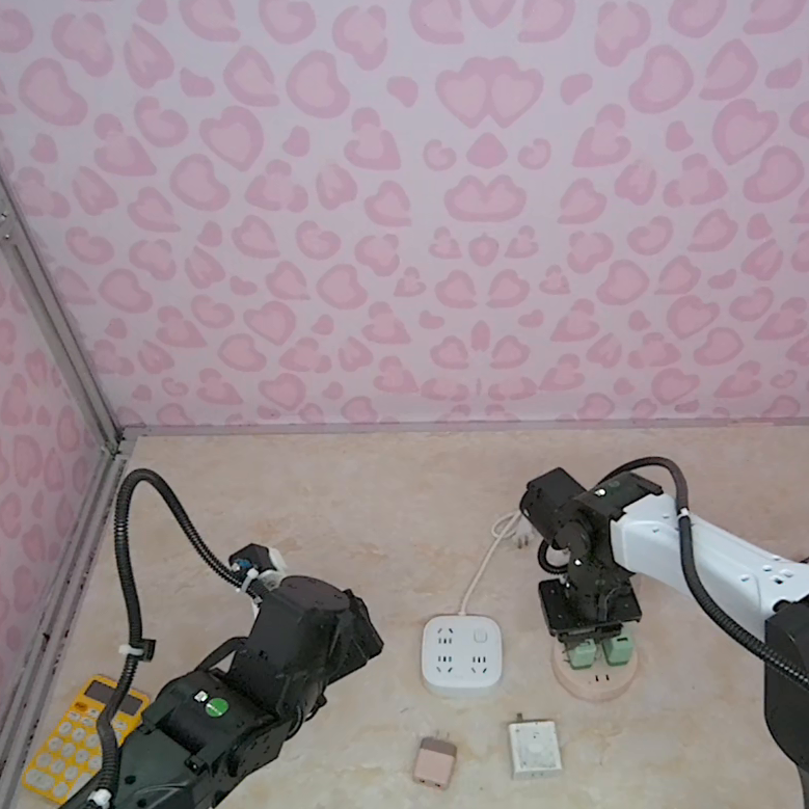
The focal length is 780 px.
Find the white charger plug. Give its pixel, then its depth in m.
(535, 745), 0.876 m
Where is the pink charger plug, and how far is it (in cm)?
(436, 755), 88.1 cm
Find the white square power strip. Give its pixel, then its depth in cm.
(461, 654), 95.1 cm
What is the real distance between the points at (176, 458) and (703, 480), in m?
0.808
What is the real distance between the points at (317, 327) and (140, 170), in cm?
30.0
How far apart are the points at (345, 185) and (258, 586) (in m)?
0.550
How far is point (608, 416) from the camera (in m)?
1.257
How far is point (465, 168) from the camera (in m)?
0.952
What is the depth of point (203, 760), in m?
0.515
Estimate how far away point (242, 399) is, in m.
1.225
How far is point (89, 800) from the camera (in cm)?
47.4
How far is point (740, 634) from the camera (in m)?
0.512
